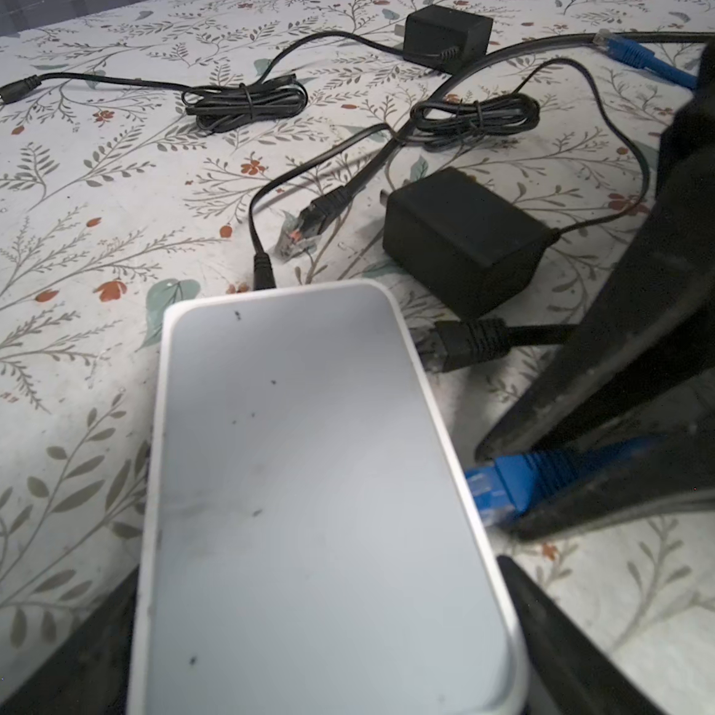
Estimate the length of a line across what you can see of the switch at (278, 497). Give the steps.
Real size ≈ 6.9 cm
Edge pixels: (147, 497), (472, 497)
Apparent size = 472 − 147 = 325 px
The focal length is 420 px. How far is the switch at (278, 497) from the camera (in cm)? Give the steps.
Distance from the camera = focal length × real size ÷ apparent size = 420 × 6.9 ÷ 325 = 8.9 cm
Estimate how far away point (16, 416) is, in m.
0.129
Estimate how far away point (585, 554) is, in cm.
10.3
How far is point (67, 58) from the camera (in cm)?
31.3
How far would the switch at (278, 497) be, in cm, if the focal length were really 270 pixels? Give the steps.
Distance from the camera = focal length × real size ÷ apparent size = 270 × 6.9 ÷ 325 = 5.7 cm
